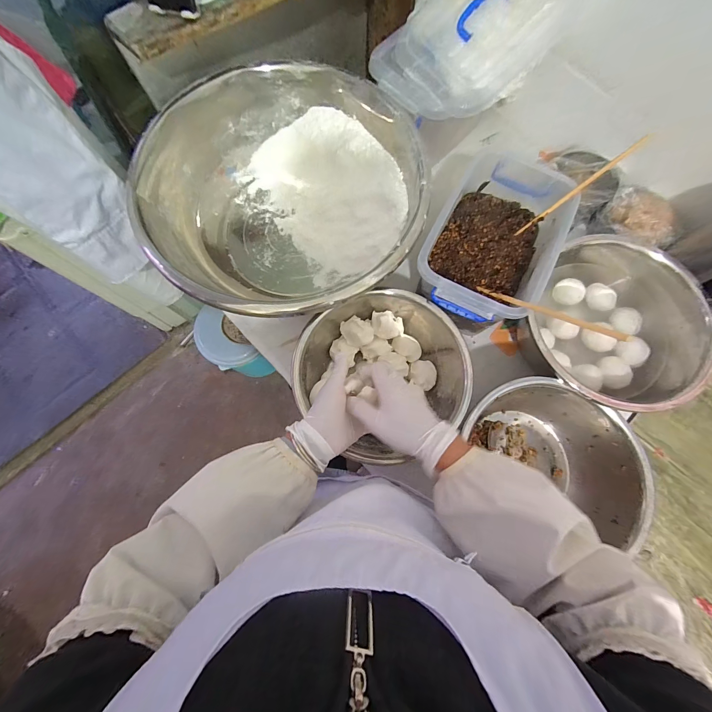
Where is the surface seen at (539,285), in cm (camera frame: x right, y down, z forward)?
(27.5, -10.7, 46.2)

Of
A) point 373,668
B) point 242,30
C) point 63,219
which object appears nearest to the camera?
point 373,668

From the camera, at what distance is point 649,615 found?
0.235 meters

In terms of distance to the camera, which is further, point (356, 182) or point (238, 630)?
point (356, 182)

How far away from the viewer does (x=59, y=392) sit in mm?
1269

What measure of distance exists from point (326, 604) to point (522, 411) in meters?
0.503

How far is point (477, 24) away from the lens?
0.513 metres

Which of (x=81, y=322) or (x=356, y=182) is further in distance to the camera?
(x=81, y=322)

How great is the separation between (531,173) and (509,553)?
581 mm

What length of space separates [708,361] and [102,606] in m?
0.773

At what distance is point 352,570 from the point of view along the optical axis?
0.193 m

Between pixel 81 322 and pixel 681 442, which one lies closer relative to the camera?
pixel 681 442

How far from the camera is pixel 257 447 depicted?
329mm

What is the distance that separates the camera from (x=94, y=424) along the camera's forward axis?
1.258 m

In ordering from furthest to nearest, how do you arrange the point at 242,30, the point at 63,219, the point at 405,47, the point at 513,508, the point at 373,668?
the point at 242,30 → the point at 405,47 → the point at 63,219 → the point at 513,508 → the point at 373,668

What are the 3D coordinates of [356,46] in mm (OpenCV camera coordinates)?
(1, -779, 775)

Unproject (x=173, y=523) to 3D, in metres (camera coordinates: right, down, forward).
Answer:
(-0.167, 0.153, 0.281)

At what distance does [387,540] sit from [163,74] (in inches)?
31.71

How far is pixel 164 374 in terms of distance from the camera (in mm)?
1316

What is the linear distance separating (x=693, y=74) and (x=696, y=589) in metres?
0.918

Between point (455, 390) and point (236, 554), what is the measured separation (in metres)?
0.370

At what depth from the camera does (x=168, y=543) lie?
26.6 cm

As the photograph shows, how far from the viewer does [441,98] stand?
1.734 ft
